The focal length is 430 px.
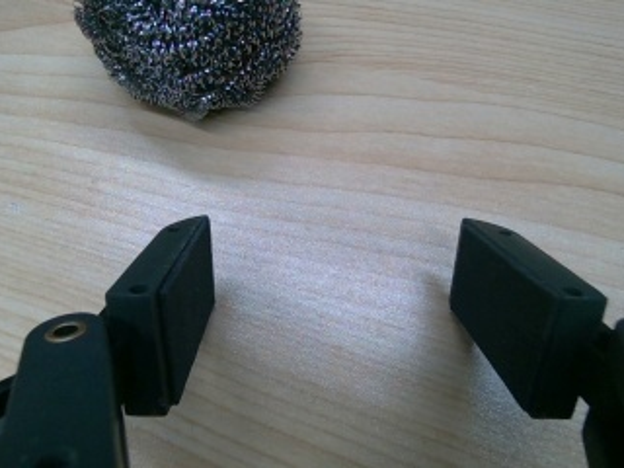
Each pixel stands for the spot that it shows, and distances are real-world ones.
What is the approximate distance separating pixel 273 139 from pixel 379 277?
0.06 metres

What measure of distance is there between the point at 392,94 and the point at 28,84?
0.12 meters

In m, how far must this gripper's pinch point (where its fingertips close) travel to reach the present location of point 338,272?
0.004

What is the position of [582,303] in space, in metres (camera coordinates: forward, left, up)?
(0.064, -0.040, -0.010)

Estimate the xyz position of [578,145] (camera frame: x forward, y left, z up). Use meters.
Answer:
(0.138, -0.085, 0.028)

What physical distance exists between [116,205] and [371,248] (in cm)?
7.4

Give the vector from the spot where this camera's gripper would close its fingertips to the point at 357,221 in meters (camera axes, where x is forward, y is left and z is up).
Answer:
(0.009, -0.007, 0.010)

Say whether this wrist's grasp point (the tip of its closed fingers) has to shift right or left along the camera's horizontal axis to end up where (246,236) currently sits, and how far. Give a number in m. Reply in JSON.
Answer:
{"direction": "left", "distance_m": 0.024}

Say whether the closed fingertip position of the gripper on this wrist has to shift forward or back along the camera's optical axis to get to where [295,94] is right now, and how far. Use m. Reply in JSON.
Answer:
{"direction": "forward", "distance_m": 0.031}

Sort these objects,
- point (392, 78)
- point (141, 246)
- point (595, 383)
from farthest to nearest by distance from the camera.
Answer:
point (392, 78) > point (141, 246) > point (595, 383)

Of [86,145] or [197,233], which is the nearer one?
[197,233]

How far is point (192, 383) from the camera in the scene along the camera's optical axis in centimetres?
9.9

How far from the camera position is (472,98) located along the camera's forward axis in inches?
5.74

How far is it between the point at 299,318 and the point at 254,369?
0.054 ft

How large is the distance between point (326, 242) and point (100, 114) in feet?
0.28

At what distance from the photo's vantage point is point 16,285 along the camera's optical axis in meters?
0.11

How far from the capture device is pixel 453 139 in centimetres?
13.7

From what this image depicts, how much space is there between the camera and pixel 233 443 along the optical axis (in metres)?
0.09

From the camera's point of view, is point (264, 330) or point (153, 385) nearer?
point (153, 385)

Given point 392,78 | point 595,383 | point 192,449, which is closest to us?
point 595,383

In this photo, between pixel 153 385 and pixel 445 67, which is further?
pixel 445 67

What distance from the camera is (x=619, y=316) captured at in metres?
0.11

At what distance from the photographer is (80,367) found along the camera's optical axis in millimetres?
54

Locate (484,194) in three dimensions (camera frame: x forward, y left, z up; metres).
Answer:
(0.127, -0.051, 0.012)

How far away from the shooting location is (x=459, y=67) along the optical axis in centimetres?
15.3

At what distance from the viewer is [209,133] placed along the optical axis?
13.4 cm

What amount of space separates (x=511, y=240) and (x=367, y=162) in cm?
5.7
